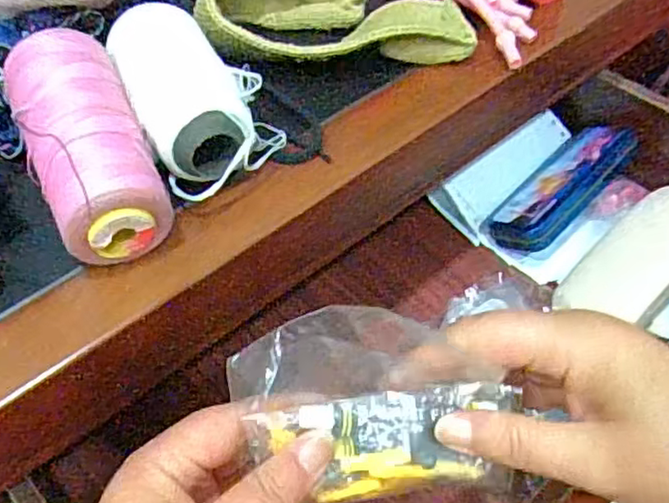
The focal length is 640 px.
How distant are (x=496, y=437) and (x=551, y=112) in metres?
0.389

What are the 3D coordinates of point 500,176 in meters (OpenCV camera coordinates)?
(0.138, -0.062, 0.542)

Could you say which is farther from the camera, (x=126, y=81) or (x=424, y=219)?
(x=424, y=219)

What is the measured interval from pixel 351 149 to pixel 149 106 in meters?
0.104

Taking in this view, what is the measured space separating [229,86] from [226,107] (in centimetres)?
1.1

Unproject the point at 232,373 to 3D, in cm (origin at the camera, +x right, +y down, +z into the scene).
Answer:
(-4.0, 4.9, 25.0)

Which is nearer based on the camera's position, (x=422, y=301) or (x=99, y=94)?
(x=99, y=94)

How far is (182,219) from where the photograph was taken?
30.9cm

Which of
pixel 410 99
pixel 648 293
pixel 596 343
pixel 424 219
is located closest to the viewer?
pixel 596 343

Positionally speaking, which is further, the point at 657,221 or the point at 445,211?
the point at 445,211

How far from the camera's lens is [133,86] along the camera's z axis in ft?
1.040

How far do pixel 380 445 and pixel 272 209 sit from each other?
126 millimetres

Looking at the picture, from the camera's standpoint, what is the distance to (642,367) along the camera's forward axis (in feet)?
0.781

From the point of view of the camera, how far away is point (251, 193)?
320 millimetres

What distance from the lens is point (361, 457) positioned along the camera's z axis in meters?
0.257

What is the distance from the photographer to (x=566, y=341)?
246 mm

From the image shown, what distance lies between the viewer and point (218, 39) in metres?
0.360

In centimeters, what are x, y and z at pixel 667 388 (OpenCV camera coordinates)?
(12.1, 5.0, 23.6)

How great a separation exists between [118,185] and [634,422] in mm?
218

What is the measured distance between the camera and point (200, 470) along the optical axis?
251 mm

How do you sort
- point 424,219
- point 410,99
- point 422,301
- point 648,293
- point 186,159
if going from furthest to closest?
1. point 424,219
2. point 422,301
3. point 648,293
4. point 410,99
5. point 186,159

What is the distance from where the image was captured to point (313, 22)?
1.339 feet
